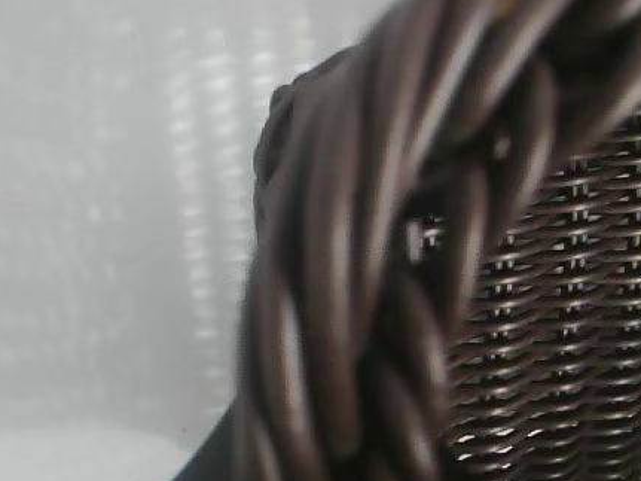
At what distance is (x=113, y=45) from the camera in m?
0.193

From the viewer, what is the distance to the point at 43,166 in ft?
0.637

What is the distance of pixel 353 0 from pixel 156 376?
0.117 meters

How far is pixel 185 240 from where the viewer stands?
0.210m

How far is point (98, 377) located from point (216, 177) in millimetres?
63

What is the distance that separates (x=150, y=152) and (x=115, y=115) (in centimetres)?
1.3

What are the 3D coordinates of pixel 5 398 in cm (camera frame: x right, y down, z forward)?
(-8.3, 4.1, 20.4)

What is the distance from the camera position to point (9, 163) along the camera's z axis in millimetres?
191

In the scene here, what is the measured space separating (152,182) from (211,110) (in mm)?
25

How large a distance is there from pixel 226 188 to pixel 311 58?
0.042 meters

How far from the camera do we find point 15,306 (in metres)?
0.200

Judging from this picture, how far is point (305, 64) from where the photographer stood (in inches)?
8.23

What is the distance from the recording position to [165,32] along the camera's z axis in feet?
0.643

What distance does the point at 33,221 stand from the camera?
7.73 inches

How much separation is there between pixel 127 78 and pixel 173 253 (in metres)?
0.048

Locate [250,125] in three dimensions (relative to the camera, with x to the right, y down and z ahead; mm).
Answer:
(-19, -31, 208)

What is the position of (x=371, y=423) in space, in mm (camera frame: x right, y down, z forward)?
(5, 18, 76)

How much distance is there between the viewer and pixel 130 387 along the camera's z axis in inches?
8.43
